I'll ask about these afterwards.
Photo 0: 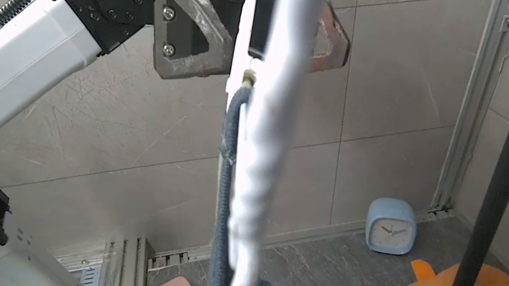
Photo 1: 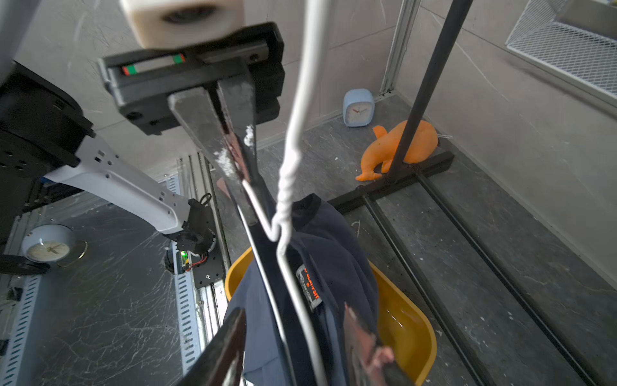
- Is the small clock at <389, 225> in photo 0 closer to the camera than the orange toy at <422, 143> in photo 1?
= no
